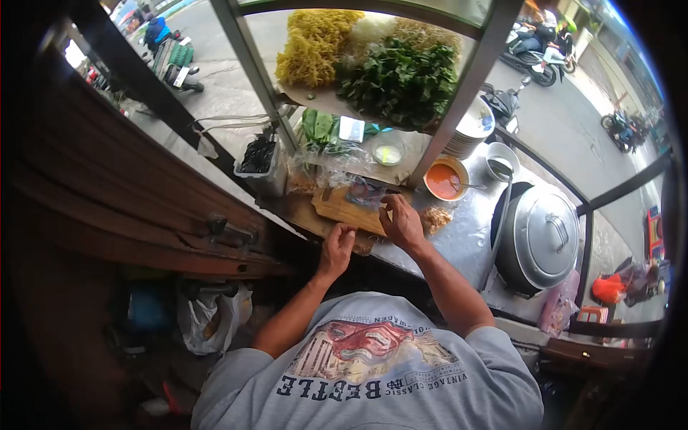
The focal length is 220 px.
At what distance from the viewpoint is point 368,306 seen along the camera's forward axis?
0.444 metres

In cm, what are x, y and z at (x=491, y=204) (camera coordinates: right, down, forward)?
(51.0, -1.5, 62.5)

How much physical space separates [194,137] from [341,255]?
401 mm

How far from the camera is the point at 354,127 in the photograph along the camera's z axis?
63.8cm

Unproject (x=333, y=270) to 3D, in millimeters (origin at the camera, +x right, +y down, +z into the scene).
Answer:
(-18, 132, 468)

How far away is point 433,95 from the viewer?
13.36 inches

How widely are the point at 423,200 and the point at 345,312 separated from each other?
0.442 m

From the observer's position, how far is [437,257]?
42.7 centimetres

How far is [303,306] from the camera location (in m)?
0.431

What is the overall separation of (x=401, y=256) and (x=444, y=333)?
289mm

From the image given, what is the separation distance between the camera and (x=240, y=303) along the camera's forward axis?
22.22 inches

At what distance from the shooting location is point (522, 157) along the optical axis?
1.936 m

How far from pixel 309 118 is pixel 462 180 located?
50.9cm

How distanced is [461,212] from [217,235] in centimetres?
66.3

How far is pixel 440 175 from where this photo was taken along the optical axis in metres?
0.630

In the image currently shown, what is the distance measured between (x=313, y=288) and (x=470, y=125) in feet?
2.016

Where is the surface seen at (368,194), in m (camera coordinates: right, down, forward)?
(0.076, -0.041, 0.630)

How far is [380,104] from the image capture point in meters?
0.372
